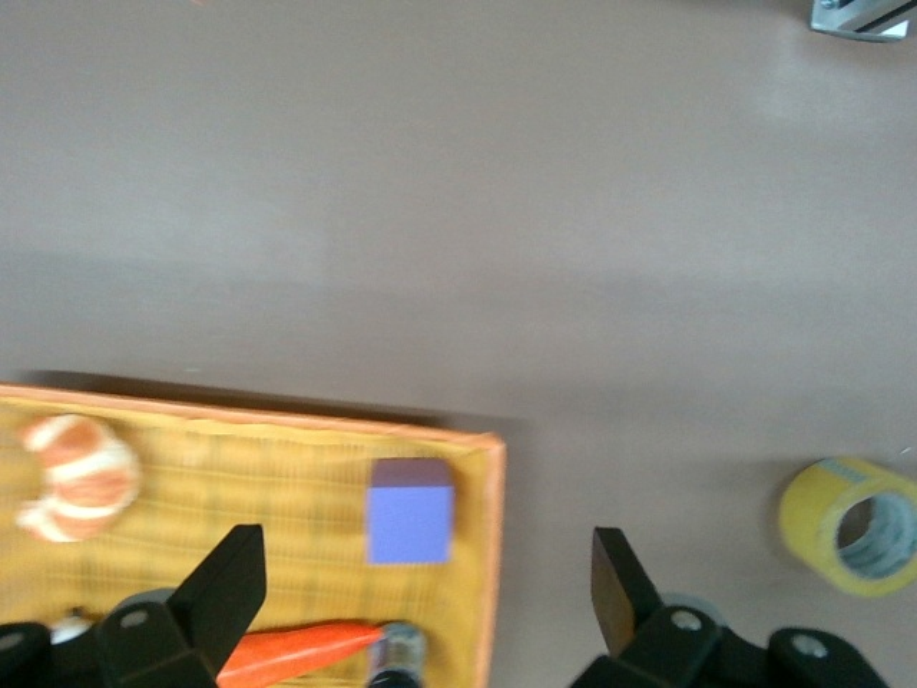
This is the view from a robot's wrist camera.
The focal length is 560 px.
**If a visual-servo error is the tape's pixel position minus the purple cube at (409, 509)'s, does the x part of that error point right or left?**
right

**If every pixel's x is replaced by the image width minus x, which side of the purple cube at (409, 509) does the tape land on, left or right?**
left

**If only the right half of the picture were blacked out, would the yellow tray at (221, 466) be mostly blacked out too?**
no

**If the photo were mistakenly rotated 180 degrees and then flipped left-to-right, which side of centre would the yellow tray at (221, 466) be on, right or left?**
left

